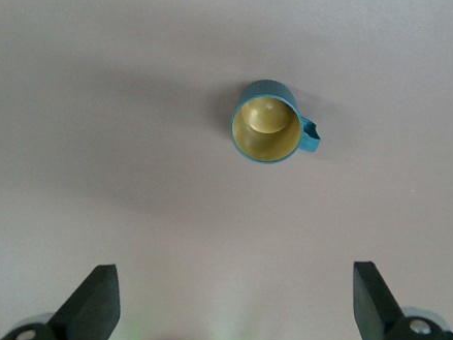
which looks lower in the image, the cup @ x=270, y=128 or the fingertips The fingertips are lower in the image.
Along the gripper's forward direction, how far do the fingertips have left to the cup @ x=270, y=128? Around 37.6 cm forward.
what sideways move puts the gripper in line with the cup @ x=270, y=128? 2.6 cm to the right to line up with the cup @ x=270, y=128.
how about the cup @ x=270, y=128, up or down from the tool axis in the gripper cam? Shift up.
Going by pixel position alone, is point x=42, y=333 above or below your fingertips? In the 2D image, point x=42, y=333 is below the fingertips.
